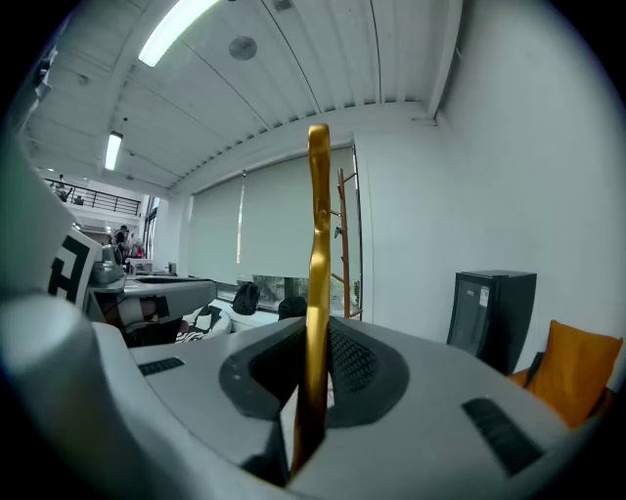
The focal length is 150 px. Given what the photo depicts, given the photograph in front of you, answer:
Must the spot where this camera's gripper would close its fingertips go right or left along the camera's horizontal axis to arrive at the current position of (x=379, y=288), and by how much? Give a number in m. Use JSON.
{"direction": "right", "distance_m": 0.567}

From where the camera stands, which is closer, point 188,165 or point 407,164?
point 407,164

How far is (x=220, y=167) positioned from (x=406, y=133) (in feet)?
9.23

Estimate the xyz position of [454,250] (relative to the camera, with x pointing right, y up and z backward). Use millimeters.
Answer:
(1235, -34, -1047)

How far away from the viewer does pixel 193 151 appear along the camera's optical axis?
187.6 cm

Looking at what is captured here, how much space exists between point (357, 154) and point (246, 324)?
245.6cm

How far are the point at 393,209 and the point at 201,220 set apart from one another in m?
3.39

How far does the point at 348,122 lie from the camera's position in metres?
1.41

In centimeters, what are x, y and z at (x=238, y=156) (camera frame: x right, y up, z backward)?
(-125.6, 143.5, -197.2)

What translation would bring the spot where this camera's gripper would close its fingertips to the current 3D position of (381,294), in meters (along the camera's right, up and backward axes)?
(0.594, -0.381, -1.134)

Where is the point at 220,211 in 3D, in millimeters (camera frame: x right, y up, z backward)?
(-1745, 639, -2355)

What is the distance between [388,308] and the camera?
3.975 feet

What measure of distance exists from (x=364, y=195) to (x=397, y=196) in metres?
0.32

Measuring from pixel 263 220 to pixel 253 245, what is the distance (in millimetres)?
391

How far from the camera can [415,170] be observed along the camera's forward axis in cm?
120.3

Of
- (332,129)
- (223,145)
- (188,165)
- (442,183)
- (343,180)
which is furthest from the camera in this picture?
(188,165)

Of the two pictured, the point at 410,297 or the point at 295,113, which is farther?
the point at 295,113

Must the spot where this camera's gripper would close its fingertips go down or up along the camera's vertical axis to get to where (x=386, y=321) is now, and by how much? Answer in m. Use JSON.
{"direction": "down", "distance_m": 0.643}

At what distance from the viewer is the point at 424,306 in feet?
3.63

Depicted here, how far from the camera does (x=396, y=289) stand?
120.4 cm

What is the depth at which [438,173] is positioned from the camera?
44.11 inches

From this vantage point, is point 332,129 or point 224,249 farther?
point 224,249

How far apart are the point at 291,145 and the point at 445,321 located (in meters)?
2.64

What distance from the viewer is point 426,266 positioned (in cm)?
113.0

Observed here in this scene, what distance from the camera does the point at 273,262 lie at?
1.89 meters

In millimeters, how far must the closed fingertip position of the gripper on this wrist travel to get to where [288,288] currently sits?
1845

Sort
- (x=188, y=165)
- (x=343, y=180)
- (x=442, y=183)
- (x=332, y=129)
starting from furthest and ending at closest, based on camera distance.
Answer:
(x=188, y=165) > (x=332, y=129) > (x=442, y=183) > (x=343, y=180)
